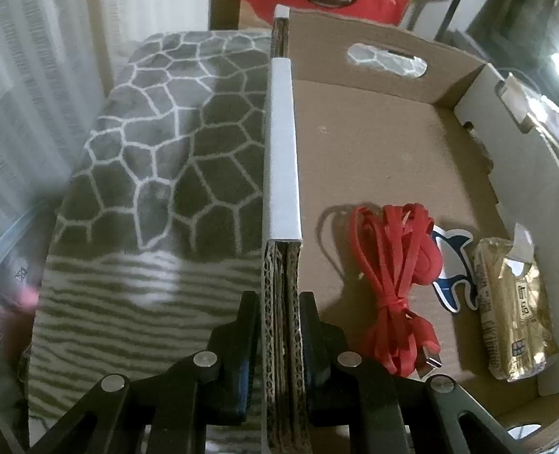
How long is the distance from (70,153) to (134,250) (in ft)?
0.935

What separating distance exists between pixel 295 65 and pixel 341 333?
0.186 m

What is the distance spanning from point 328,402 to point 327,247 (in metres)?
0.088

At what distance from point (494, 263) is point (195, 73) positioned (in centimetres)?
23.5

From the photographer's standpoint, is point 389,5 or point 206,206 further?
point 389,5

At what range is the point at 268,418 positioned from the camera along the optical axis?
0.213 ft

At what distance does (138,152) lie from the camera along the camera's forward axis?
0.539ft

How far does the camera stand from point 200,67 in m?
0.209

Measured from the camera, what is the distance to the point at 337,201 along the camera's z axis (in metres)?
0.160

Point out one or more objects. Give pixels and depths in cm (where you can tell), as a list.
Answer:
- bundled red cable (399, 287)
- gold foil packet (514, 316): 11.3 cm
- open cardboard box (281, 164): 9.1 cm

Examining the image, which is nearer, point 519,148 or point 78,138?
point 519,148

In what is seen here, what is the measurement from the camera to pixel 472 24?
2.544 feet

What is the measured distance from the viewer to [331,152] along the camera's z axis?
17.7 centimetres

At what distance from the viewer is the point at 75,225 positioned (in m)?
0.137

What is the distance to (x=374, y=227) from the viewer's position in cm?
13.8

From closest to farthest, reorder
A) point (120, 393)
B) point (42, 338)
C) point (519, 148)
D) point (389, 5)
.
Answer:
point (120, 393) → point (42, 338) → point (519, 148) → point (389, 5)

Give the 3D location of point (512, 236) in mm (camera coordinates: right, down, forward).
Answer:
(161, 7, 164)

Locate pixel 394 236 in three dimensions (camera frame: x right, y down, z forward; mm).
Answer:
(52, 4, 130)
